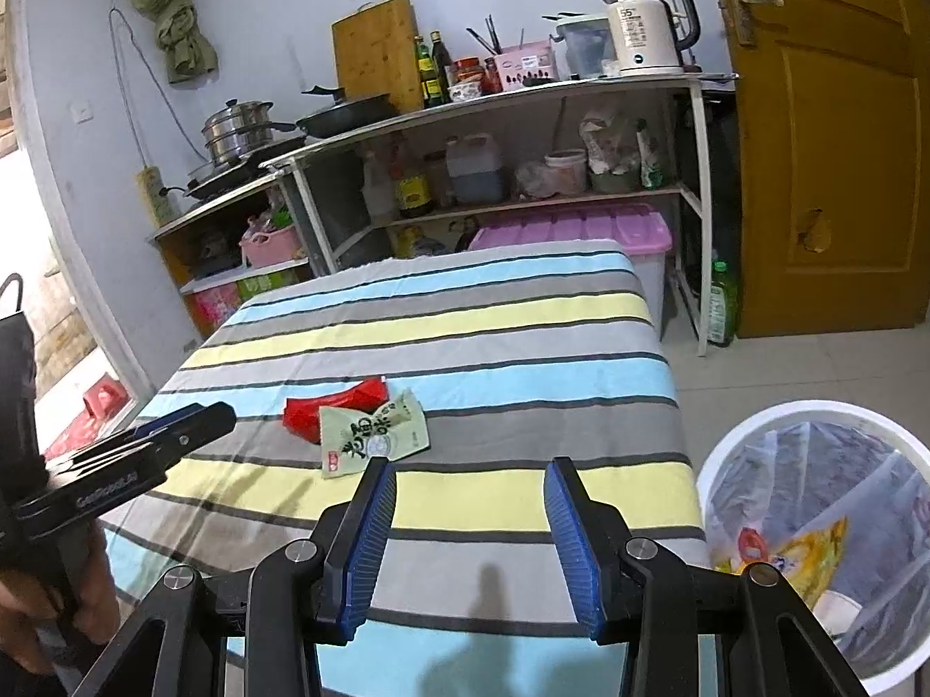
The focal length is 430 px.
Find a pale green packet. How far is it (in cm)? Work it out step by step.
Pixel: (352, 437)
Edges: (320, 443), (425, 422)
Span in the image = √((425 - 320)² + (443 - 422)²) = 107 px
Physical span ≈ 7.9 cm
Distance = focal length × physical span / span in the image = 430 × 7.9 / 107 = 31.7 cm
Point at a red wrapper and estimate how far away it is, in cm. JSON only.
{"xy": [367, 396], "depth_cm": 32.8}
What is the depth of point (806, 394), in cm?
80.5
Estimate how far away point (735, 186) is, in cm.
87.2
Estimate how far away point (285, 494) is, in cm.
27.3
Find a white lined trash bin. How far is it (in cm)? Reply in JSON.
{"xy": [820, 490], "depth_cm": 27.7}
